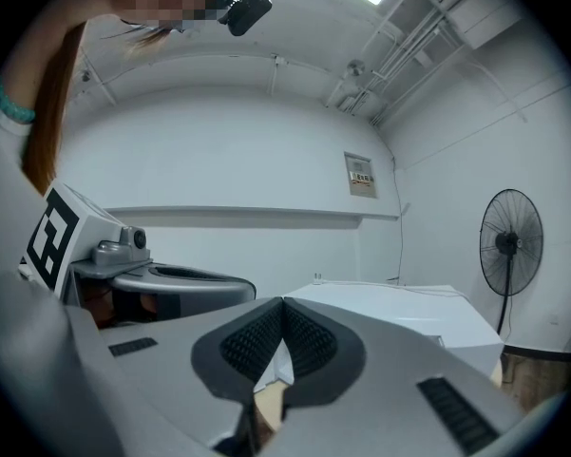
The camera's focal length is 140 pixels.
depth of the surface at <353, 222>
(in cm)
155.1 cm from the camera.

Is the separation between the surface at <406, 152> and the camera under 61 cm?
no

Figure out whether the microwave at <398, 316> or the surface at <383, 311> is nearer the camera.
The microwave at <398, 316> is the nearer one.

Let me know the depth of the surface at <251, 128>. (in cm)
Roughly 123.5 cm from the viewpoint.

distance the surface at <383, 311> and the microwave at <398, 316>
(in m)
Roughly 0.036 m in a straight line.

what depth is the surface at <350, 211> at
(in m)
Depth: 1.386 m.

